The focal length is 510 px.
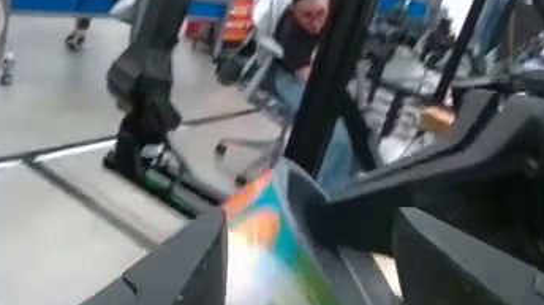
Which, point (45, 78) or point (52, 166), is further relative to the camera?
point (45, 78)

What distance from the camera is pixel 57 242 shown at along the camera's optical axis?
1747 mm

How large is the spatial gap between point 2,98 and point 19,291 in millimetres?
1574

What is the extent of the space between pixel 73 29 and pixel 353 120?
4024 mm

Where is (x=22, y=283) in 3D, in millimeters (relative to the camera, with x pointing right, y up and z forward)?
(-744, -392, 1532)

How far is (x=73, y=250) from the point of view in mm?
1735

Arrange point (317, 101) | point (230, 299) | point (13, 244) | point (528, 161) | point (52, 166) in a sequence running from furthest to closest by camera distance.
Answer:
1. point (52, 166)
2. point (13, 244)
3. point (317, 101)
4. point (528, 161)
5. point (230, 299)

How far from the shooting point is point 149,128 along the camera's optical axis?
65.0cm

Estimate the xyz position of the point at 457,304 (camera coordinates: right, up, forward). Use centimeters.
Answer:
(2.9, -2.4, 8.0)

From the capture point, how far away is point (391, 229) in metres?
0.166

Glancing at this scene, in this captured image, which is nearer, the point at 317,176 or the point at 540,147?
the point at 540,147

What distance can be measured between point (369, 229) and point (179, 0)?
531 millimetres

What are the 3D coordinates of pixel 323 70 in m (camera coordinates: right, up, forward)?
(0.052, 0.083, 0.516)

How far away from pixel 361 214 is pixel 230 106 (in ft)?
11.351

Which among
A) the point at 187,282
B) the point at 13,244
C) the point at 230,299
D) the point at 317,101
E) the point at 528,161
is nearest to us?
the point at 187,282

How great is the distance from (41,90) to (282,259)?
3.200 meters

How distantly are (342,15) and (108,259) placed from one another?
4.858 feet

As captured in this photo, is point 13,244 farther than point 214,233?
Yes

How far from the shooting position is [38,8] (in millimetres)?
3040

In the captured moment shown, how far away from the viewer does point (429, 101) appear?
6.343 ft

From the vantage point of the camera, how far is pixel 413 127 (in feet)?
6.166

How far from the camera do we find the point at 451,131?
188 mm

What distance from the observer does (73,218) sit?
189.9 cm
